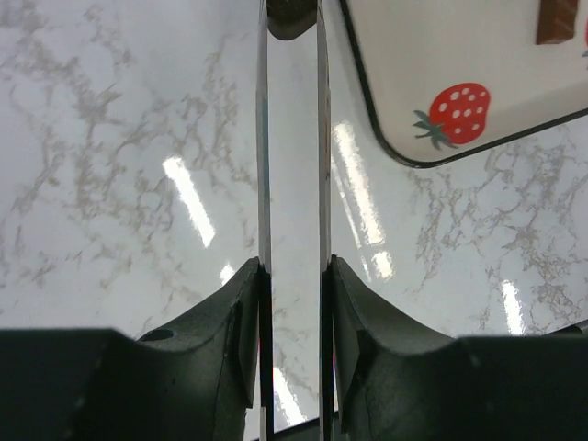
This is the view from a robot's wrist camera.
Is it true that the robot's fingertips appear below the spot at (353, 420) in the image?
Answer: No
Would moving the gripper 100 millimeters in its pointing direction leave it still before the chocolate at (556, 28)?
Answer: Yes
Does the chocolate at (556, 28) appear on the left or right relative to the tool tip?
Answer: Right
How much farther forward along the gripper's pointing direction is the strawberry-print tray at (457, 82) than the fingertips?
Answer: About 176 millimeters
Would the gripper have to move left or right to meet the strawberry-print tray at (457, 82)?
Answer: Right
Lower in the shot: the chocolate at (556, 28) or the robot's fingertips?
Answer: The robot's fingertips
